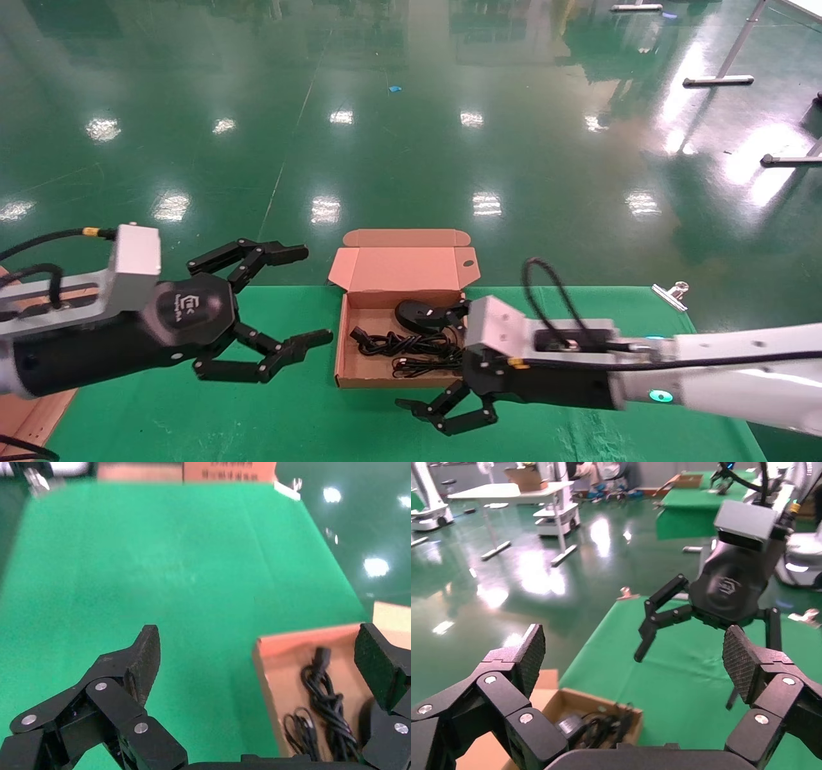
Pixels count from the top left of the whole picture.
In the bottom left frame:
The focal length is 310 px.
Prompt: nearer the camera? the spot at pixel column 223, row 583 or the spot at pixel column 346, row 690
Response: the spot at pixel column 346, row 690

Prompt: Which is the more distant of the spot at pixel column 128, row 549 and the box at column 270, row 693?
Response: the spot at pixel column 128, row 549

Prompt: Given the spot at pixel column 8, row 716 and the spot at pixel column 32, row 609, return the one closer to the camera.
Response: the spot at pixel column 8, row 716

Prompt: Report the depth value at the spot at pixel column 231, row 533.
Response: roughly 63.4 centimeters

